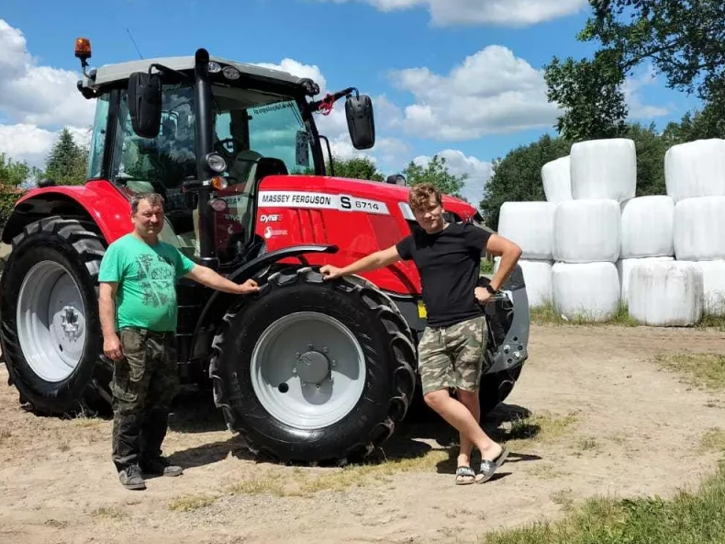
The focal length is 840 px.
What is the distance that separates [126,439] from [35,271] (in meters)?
2.23

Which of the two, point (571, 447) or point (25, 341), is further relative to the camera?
point (25, 341)

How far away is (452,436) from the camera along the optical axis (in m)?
5.95

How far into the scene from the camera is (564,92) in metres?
24.3

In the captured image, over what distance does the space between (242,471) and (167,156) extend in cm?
235

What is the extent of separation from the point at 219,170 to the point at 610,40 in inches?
818

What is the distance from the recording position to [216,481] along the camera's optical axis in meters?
4.87

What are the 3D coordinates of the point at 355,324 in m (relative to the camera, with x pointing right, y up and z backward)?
(-0.04, -0.31, -4.93)

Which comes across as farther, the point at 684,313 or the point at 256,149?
the point at 684,313

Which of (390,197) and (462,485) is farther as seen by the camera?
(390,197)

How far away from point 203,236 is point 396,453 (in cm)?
190

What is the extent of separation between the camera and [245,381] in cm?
507

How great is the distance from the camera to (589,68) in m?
23.8

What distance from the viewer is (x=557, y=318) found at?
12904 mm

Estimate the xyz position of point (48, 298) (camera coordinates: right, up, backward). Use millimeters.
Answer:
(-2528, -212, -6718)

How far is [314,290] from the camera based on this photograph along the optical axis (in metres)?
4.98

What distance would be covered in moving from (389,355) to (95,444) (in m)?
2.25

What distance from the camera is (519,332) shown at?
5.60 meters

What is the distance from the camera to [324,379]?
524cm

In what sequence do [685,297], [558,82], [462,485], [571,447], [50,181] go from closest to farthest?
[462,485] → [571,447] → [50,181] → [685,297] → [558,82]

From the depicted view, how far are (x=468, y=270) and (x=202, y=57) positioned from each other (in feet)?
7.70

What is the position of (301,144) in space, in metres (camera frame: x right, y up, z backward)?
(-0.46, 0.96, -6.36)

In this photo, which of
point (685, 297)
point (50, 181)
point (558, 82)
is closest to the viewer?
point (50, 181)
